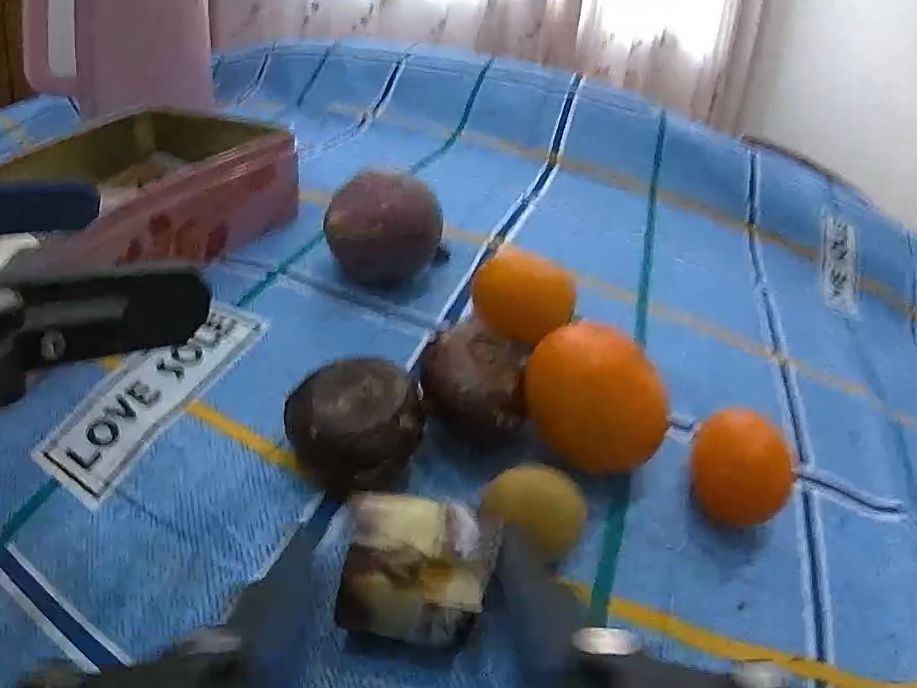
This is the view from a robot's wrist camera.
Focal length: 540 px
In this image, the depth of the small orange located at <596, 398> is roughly 14.0cm.
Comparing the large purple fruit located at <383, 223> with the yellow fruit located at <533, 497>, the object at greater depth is the large purple fruit.
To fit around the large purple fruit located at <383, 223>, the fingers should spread 4.7cm.
